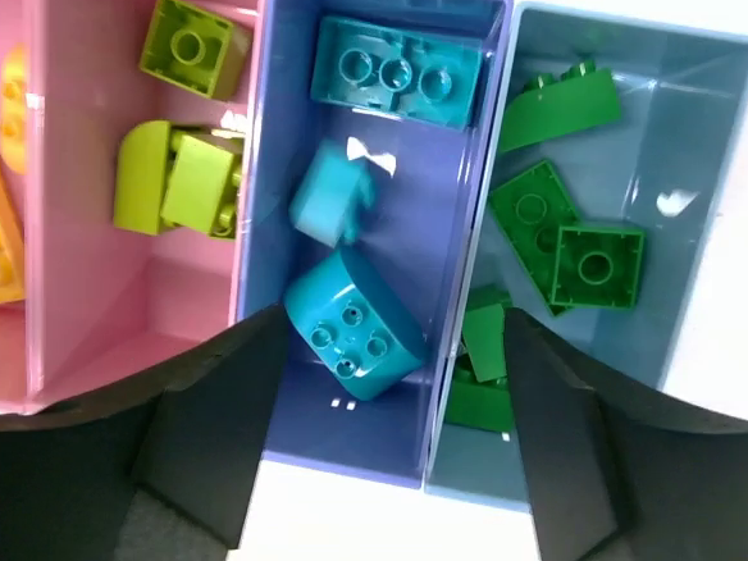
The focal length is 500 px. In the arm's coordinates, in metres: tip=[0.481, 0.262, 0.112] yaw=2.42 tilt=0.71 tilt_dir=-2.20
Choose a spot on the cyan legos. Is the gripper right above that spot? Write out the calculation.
Cyan legos: pixel (352, 324)
Going straight down, the gripper lands at: (416, 265)
Gap right in the picture ≈ -0.022 m
Gap up in the picture ≈ -0.017 m
Picture right, in the arm's axes = (cos(yaw), sin(yaw)) = (cos(2.42), sin(2.42)) = (-0.751, 0.661)
Picture up, in the arm's axes = (-sin(yaw), cos(yaw)) = (-0.661, -0.751)
Move = gap right × picture right + gap up × picture up = -0.022 × (-0.751, 0.661) + (-0.017) × (-0.661, -0.751) = (0.028, -0.002) m
New position = tip + move = (0.481, 0.262) + (0.028, -0.002) = (0.509, 0.260) m
Distance to move = √(0.028² + (-0.002)²) = 0.028 m
Lined up (within 0.02 m)? 0.028 ≥ 0.02, so no
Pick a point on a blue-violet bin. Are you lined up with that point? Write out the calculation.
Blue-violet bin: pixel (388, 4)
Going straight down, the gripper lands at: (416, 265)
Gap right in the picture ≈ -0.006 m
Gap up in the picture ≈ 0.100 m
Picture right, in the arm's axes = (cos(yaw), sin(yaw)) = (cos(2.42), sin(2.42)) = (-0.751, 0.661)
Picture up, in the arm's axes = (-sin(yaw), cos(yaw)) = (-0.661, -0.751)
Move = gap right × picture right + gap up × picture up = -0.006 × (-0.751, 0.661) + 0.100 × (-0.661, -0.751) = (-0.062, -0.079) m
New position = tip + move = (0.481, 0.262) + (-0.062, -0.079) = (0.419, 0.183) m
Distance to move = √((-0.062)² + (-0.079)²) = 0.100 m
Lined up (within 0.02 m)? 0.100 ≥ 0.02, so no
